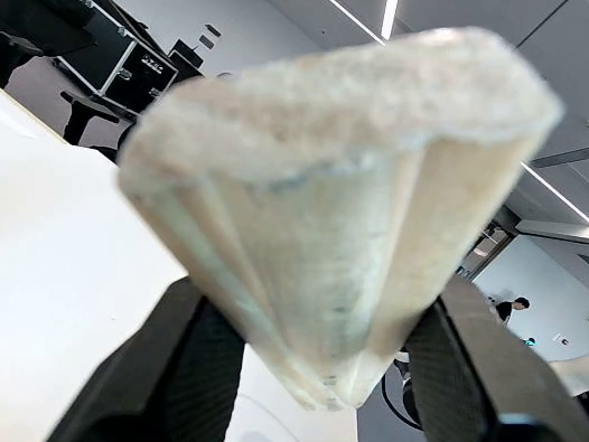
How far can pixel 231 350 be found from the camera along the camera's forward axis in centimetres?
7.6

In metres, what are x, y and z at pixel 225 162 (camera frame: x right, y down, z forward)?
(-0.009, -0.008, 0.047)

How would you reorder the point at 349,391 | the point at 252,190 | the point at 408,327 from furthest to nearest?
the point at 349,391, the point at 408,327, the point at 252,190

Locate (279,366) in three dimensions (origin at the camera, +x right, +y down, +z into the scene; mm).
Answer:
(-4, 41, 92)

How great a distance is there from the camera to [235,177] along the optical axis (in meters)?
0.046

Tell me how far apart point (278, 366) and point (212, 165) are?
0.067 metres

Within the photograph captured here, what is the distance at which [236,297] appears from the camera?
2.49 inches

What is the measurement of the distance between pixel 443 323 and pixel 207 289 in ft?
0.145

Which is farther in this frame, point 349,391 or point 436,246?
point 349,391

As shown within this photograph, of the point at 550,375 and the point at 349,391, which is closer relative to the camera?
the point at 550,375

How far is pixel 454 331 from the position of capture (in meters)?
0.057

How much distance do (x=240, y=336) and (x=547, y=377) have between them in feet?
0.201

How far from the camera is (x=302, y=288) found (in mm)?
58

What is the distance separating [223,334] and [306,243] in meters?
0.034

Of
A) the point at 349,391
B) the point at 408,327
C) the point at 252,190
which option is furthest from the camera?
the point at 349,391

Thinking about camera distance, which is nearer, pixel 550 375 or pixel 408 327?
pixel 550 375

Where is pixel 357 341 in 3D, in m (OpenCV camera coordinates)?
(0.014, 0.027, 0.072)

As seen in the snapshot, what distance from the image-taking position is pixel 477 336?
55mm

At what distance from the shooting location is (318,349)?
7.5 centimetres

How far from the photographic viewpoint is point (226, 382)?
0.239 ft

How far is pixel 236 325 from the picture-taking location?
0.074m

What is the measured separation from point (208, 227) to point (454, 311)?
46 mm

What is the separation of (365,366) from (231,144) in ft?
0.225
